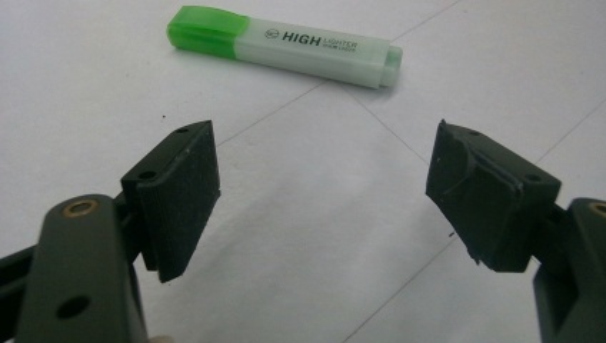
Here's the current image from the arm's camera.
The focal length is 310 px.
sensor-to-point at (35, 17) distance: 187mm.
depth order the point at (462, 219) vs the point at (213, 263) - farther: The point at (213, 263).
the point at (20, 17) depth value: 188mm.
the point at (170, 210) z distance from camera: 75mm.
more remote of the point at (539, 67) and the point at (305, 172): The point at (539, 67).
